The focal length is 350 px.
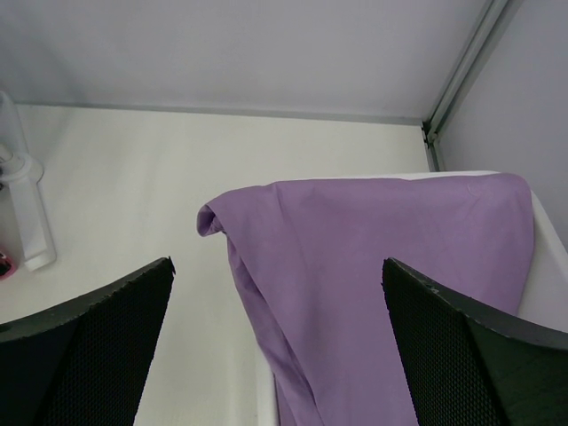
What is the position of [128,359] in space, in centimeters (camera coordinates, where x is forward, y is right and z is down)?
(10.7, -4.8, 4.4)

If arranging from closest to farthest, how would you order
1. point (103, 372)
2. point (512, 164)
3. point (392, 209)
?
point (103, 372) < point (392, 209) < point (512, 164)

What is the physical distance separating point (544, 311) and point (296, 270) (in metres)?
0.248

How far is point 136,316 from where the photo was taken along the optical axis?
11.3 cm

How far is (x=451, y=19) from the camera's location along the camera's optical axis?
0.489m

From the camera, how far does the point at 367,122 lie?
2.041 feet

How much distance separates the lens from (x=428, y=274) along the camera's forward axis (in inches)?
11.53

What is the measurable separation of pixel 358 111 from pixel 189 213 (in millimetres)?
356

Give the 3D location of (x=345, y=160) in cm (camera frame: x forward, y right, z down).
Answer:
(57.4, 10.2, -9.2)

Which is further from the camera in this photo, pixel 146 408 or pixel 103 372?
pixel 146 408

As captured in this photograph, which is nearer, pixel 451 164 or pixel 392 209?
pixel 392 209

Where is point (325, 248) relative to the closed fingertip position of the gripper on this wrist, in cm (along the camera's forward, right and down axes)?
(10.7, 3.4, 0.3)

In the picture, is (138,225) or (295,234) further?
(138,225)

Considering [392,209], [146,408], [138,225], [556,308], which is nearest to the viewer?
[392,209]

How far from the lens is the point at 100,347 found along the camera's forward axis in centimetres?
9.1

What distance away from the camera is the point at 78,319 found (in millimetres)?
82

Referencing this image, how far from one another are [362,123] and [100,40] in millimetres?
446

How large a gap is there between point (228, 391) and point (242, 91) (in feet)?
1.546

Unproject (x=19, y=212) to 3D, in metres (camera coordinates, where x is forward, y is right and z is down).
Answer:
(0.486, -0.375, -0.005)

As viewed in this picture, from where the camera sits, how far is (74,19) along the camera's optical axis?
1.660ft

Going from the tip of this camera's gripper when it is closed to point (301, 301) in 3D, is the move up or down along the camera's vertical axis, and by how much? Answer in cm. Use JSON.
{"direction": "down", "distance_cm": 3.8}

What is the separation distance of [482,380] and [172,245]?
45.7cm

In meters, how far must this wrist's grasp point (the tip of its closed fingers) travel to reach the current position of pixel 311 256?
0.103

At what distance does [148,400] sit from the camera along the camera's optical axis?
1.273 feet

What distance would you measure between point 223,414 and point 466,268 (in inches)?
11.72

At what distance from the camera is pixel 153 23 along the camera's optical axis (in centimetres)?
50.9

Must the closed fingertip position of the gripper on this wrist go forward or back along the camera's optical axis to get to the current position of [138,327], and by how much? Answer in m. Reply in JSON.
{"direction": "back", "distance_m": 0.035}
